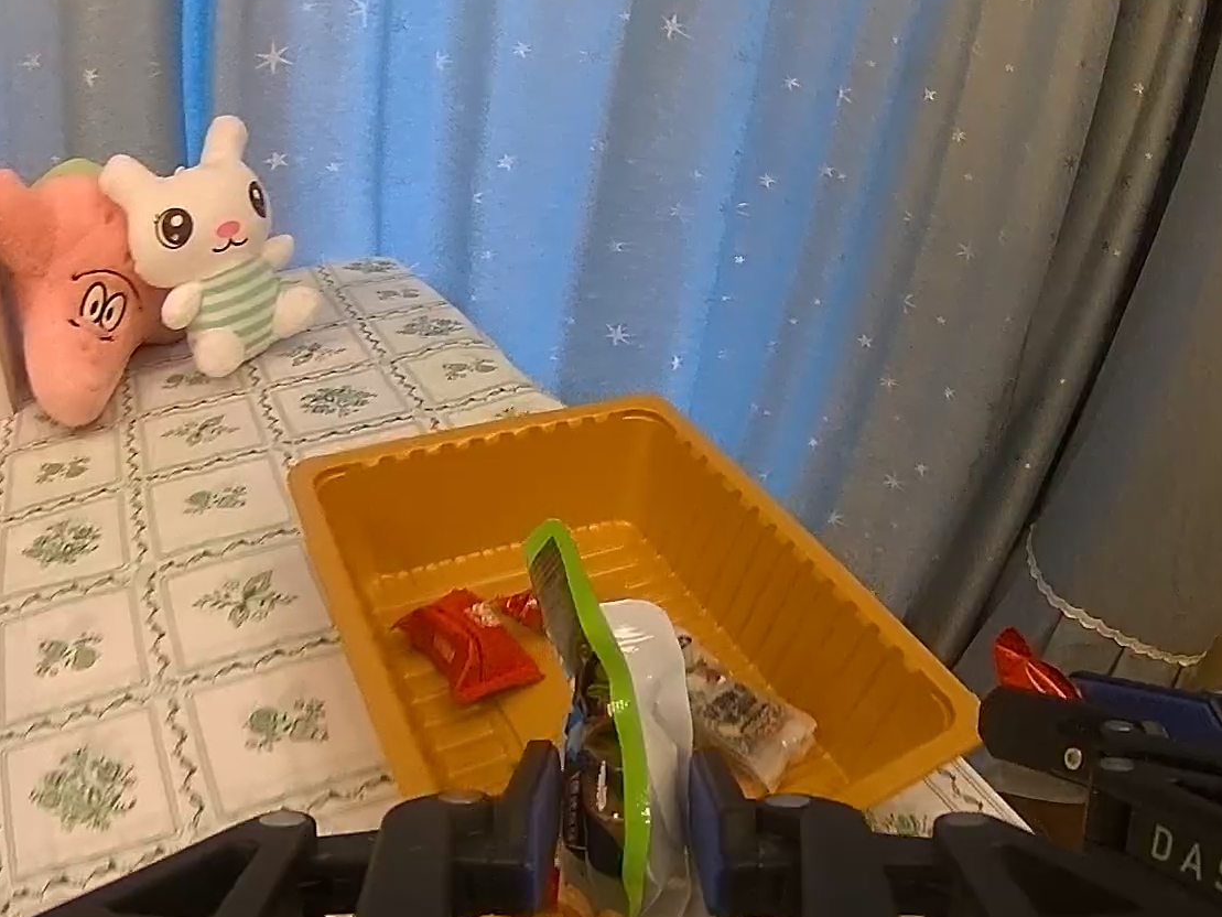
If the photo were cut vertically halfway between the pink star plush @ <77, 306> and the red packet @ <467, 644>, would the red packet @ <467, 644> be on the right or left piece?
right
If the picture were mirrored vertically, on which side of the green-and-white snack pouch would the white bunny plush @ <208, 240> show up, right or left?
left
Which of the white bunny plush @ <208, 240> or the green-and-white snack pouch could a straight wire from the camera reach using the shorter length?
the green-and-white snack pouch
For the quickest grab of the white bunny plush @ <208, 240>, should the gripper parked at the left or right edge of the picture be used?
left
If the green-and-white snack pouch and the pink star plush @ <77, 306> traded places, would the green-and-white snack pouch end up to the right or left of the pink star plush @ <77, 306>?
left
